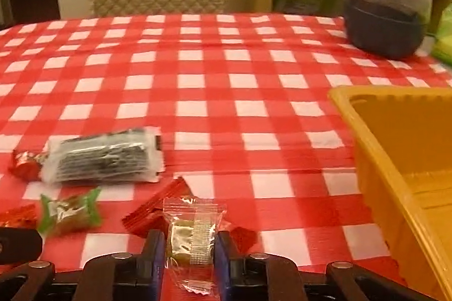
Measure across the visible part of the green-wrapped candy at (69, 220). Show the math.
Real size ≈ 2.2 cm
Opposite edges: (67, 198), (71, 233)
Apparent size = √((71 − 67)² + (233 − 198)²) = 35 px
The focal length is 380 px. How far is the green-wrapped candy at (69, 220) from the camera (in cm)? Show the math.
Distance = focal length × real size ÷ apparent size = 380 × 2.2 ÷ 35 = 23.9 cm
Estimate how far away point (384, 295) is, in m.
0.07
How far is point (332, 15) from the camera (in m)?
1.25
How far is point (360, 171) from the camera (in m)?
0.23
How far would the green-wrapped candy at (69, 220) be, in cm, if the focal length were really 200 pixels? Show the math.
Distance = focal length × real size ÷ apparent size = 200 × 2.2 ÷ 35 = 12.6 cm
